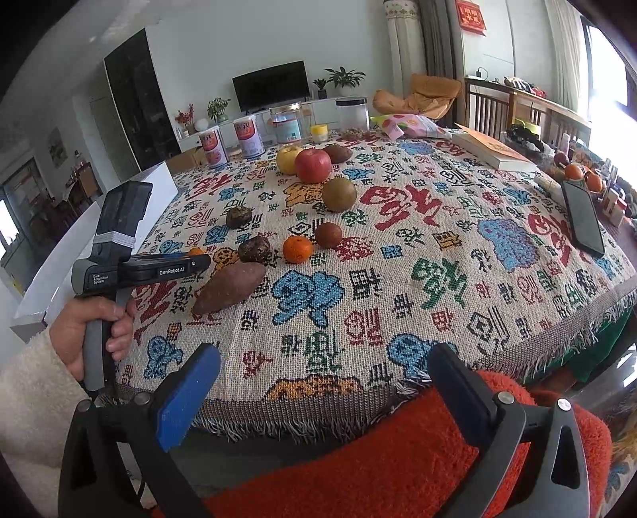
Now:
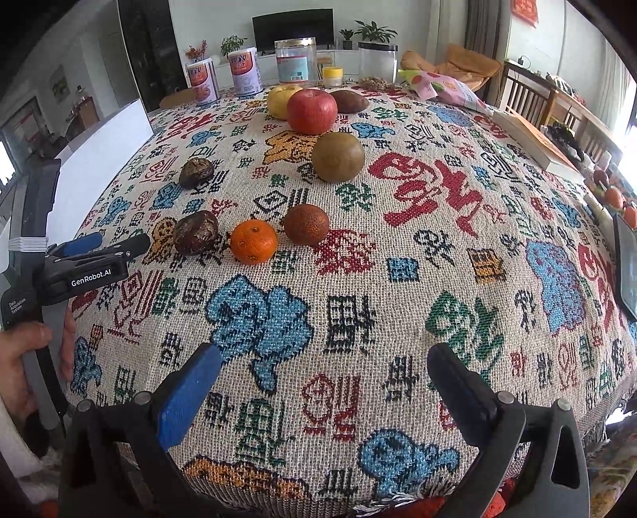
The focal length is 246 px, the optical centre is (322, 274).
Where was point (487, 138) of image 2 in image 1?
[446, 158]
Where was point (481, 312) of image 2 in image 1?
[447, 265]
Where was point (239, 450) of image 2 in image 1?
[308, 367]
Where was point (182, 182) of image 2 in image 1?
[229, 223]
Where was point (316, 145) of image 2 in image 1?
[322, 190]
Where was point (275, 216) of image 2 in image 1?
[306, 236]
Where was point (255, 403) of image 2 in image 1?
[316, 335]
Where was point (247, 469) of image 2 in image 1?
[315, 379]
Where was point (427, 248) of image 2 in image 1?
[405, 238]
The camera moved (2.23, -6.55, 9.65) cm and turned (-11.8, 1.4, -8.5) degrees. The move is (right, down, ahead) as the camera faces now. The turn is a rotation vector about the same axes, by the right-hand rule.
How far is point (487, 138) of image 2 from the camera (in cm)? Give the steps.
In image 1: (446, 158)
Lens distortion: too large to triangulate
Depth: about 28.5 cm
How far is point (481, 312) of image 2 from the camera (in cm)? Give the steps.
In image 1: (447, 265)
Lens distortion: too large to triangulate
Depth: about 14.4 cm
